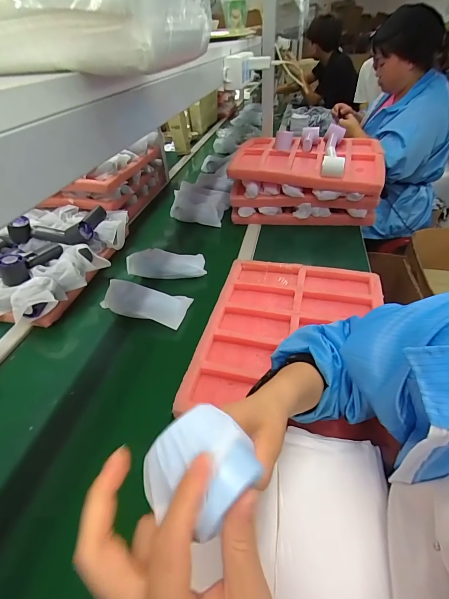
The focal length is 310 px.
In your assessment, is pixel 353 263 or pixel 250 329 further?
pixel 353 263

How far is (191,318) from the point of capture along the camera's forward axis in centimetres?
71.4

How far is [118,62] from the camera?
0.20 m

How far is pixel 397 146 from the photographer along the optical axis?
1.21m

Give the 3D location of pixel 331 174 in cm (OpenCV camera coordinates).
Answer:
(29.6, -34.7, 87.4)

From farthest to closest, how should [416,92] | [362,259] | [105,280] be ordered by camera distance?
[416,92]
[362,259]
[105,280]

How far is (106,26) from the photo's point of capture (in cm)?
18.3

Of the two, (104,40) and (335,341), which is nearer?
(104,40)

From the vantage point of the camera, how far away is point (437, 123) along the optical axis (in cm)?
118.7

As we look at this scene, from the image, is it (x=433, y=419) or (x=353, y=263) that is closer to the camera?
(x=433, y=419)

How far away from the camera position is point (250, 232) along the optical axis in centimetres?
103.2

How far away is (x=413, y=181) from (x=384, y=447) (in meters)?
1.28

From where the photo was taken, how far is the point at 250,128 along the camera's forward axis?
6.285 ft

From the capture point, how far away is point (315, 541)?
33.9 cm

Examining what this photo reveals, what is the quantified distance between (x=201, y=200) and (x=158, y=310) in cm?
56.4

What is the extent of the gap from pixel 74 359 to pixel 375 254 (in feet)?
3.77

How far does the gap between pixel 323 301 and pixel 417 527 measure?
1.469 ft

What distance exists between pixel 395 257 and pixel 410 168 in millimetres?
351

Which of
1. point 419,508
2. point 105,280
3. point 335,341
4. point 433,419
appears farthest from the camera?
point 105,280

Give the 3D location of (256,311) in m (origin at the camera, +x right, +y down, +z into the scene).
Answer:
(0.066, 0.025, 0.649)

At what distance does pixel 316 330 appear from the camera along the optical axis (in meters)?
0.47

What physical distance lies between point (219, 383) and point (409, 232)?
1.31 metres

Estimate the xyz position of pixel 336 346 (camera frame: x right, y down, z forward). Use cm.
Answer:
(15.5, 6.5, 43.6)
